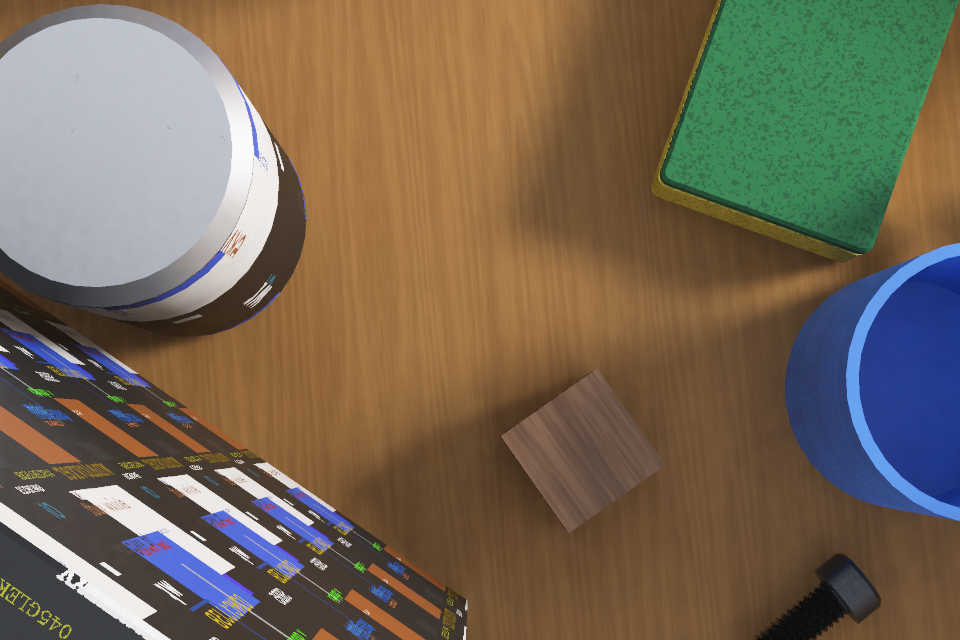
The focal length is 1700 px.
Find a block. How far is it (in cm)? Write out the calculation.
Pixel: (582, 450)
Edges: (548, 402), (616, 499)
Span in the image = sqrt((616 - 548)**2 + (499 - 402)**2) = 118 px
Real span ~ 3.1 cm
Depth = focal length * real span / span in the image = 1700 * 3.1 / 118 = 44.7 cm
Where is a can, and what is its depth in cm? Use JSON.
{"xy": [140, 175], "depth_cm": 36.2}
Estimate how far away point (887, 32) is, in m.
0.458
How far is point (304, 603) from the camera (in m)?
0.288
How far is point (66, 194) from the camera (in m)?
0.361
